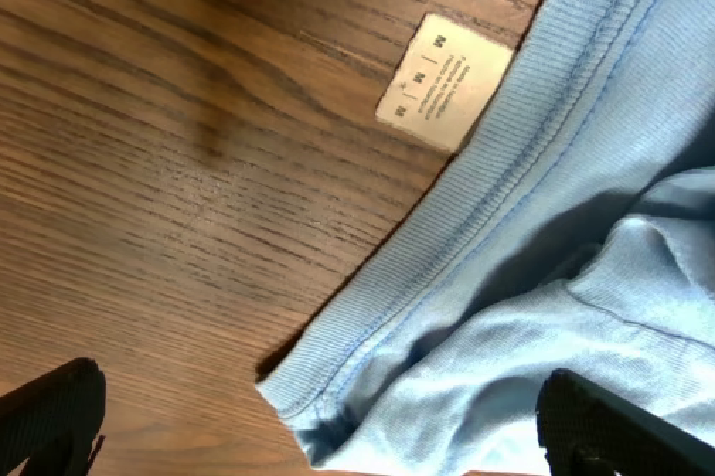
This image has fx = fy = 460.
* **the blue cloth vs the white care label closest:** white care label
* **the white care label grasp width (cm):** 2.3
